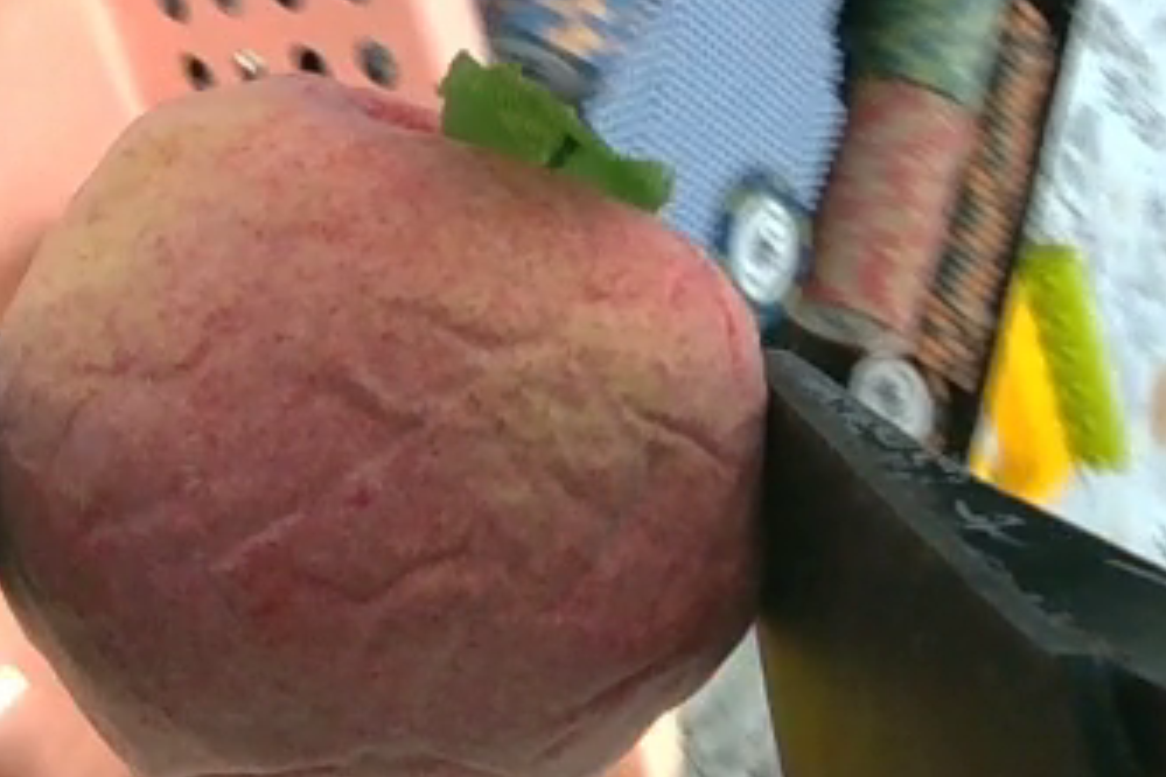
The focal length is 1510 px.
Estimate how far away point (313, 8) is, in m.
0.249
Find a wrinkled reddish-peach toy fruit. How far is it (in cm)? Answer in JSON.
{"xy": [376, 383], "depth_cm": 11.5}
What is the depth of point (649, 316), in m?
0.121
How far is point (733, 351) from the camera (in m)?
0.125
